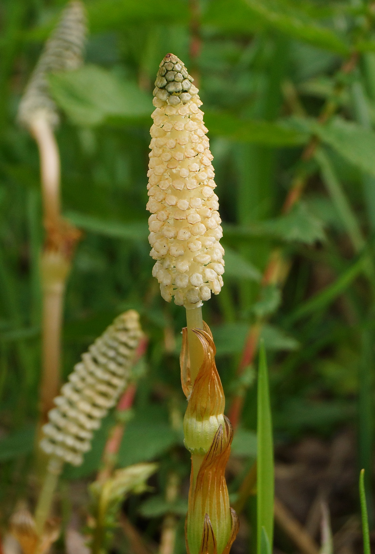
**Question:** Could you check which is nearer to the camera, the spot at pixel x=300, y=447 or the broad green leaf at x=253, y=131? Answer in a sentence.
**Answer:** In this photo, of the spot at pixel x=300, y=447 and the broad green leaf at x=253, y=131, the one closer to the camera is the broad green leaf at x=253, y=131.

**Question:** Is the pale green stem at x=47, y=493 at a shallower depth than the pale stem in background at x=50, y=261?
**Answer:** yes

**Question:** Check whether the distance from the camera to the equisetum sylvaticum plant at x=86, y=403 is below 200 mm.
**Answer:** yes

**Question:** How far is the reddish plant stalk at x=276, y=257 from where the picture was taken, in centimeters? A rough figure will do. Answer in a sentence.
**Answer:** The reddish plant stalk at x=276, y=257 is at a depth of 14 cm.

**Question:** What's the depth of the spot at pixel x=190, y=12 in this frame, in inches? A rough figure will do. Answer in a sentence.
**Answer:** From the lens, the spot at pixel x=190, y=12 is about 6 in away.

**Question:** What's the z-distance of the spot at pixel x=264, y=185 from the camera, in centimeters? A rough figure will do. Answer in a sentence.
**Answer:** Measured from the camera, the spot at pixel x=264, y=185 is 17 cm away.

